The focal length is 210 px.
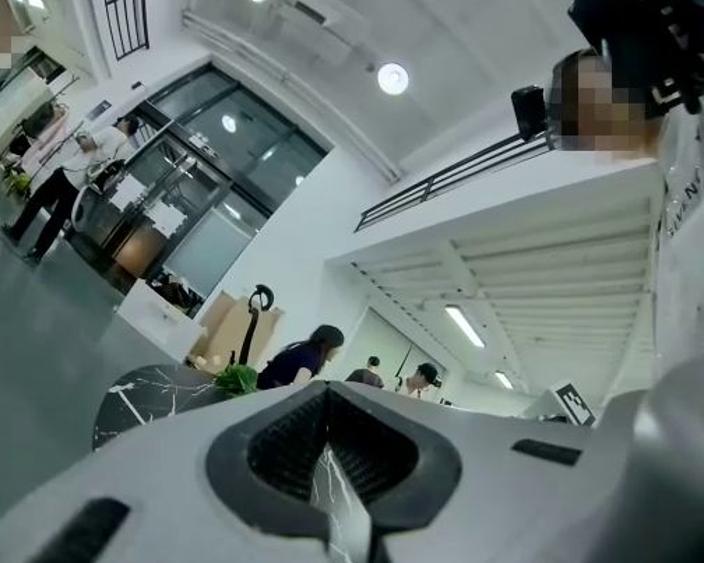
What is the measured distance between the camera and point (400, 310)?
4.513 m

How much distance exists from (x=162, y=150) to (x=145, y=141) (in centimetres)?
36.2

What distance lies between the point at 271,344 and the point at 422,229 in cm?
257.6

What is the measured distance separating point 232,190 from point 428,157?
12.350 ft

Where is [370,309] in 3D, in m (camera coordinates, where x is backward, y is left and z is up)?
(-4.156, -0.376, -0.551)

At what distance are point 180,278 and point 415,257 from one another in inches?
127.25

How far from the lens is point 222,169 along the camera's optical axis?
9.718ft

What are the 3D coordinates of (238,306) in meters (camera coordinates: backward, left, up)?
(-2.637, 1.560, -0.355)

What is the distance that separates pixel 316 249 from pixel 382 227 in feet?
4.374

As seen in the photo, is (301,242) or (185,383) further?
(301,242)

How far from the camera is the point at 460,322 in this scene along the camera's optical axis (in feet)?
9.226

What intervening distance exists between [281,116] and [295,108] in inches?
17.84

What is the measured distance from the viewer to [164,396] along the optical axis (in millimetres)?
303

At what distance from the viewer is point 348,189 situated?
157.78 inches

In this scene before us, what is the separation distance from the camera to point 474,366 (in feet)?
17.126

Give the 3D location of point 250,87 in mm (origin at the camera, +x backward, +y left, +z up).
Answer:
(-3174, 2012, 4158)

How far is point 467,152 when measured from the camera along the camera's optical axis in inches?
113.97

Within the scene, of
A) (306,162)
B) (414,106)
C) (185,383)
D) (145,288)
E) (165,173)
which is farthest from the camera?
(306,162)

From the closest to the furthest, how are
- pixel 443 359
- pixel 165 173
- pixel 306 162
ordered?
pixel 165 173 < pixel 306 162 < pixel 443 359

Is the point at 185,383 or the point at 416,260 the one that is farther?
the point at 416,260

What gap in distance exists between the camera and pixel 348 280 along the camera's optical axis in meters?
3.864

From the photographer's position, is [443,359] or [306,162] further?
[443,359]

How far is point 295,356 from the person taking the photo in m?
1.221
